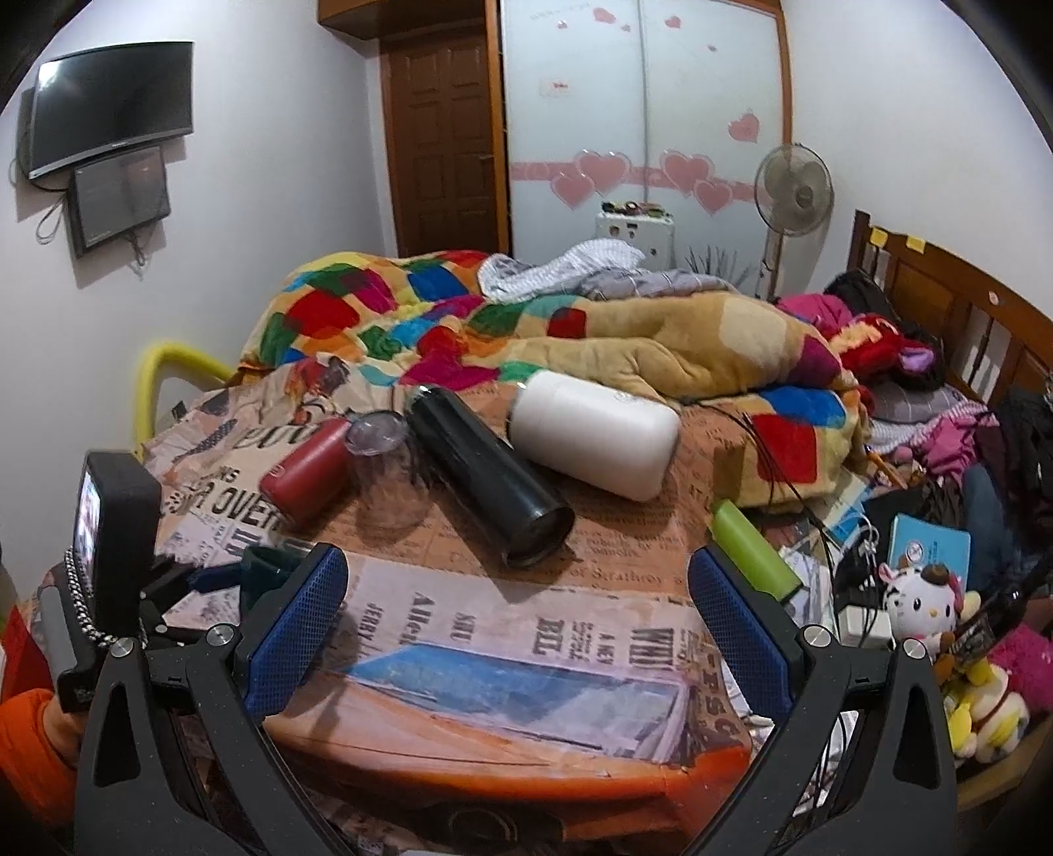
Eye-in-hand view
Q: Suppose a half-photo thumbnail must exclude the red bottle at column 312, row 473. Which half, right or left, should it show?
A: Right
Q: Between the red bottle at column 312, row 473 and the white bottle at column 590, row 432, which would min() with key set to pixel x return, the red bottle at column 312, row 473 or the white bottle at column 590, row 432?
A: The red bottle
